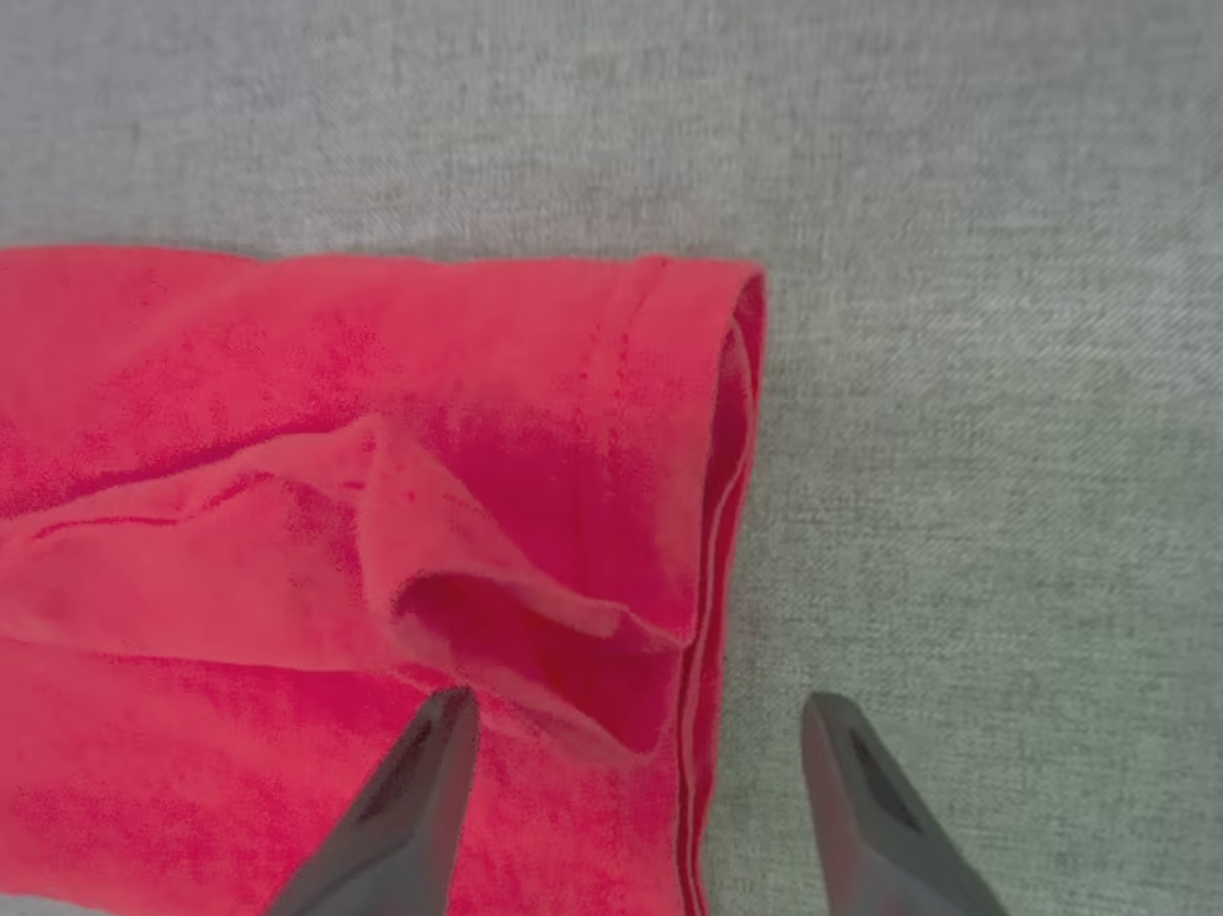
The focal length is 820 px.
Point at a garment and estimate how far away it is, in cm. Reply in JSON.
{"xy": [60, 522], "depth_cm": 13.4}
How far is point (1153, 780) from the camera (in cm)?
11.4
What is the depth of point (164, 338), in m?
0.13
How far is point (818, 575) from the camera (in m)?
0.12
